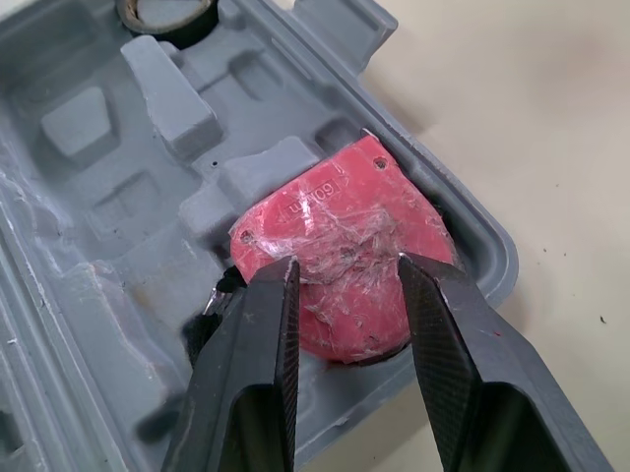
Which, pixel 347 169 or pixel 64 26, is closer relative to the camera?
pixel 347 169

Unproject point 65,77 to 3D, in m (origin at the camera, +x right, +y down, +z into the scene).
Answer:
(-0.100, -0.063, 0.149)

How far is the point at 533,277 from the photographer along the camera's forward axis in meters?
0.106

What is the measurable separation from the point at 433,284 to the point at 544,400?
0.028m

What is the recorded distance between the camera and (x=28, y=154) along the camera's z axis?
5.45 inches

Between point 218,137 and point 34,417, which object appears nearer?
point 34,417

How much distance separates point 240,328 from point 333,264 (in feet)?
0.129

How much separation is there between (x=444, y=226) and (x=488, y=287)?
0.063ft

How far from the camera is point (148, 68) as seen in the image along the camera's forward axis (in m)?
0.140

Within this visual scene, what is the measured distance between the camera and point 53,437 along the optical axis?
0.092 meters

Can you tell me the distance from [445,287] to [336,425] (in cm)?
4.3

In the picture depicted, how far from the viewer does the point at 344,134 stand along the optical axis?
0.127m

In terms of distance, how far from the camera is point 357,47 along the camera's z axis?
12.0cm

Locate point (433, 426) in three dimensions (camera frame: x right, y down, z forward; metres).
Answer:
(0.023, 0.037, 0.074)

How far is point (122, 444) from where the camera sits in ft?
0.305

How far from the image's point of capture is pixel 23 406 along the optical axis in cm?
9.5
